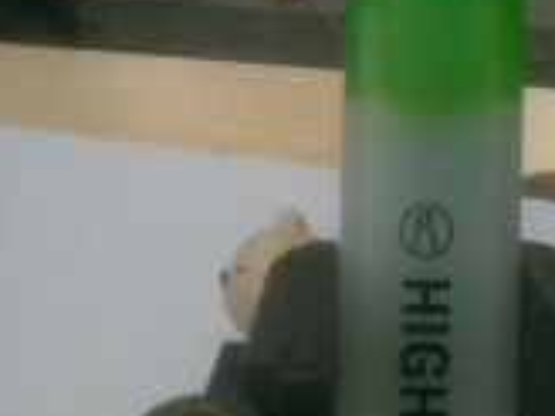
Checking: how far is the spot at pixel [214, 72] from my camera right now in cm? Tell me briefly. About 44.7 cm from the camera.
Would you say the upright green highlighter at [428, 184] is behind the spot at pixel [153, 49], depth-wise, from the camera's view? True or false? False.
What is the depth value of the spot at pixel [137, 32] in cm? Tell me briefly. It's 183.6 cm away.
